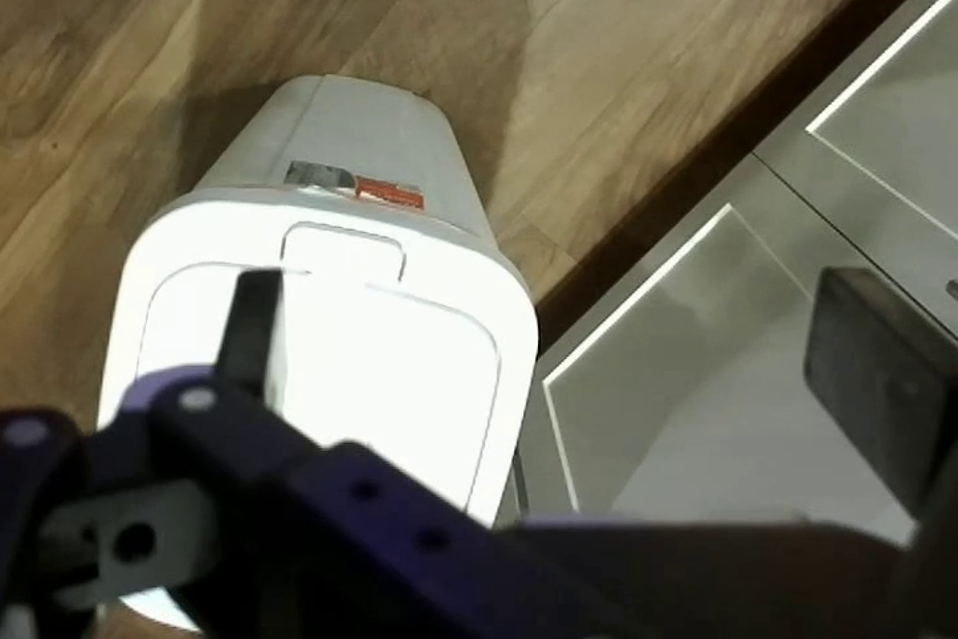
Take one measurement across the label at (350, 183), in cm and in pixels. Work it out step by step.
Real size ≈ 11.2 cm
Opposite edges: (287, 170), (423, 199)
Apparent size = √((423 − 287)² + (199 − 170)²) = 139 px
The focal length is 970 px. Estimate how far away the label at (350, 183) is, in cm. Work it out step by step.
Depth = focal length × real size / apparent size = 970 × 11.2 / 139 = 78.2 cm
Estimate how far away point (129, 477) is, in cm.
11.1
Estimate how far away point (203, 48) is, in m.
1.239
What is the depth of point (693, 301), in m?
1.024
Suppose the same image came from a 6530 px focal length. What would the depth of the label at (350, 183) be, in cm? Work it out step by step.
Depth = focal length × real size / apparent size = 6530 × 11.2 / 139 = 526.2 cm
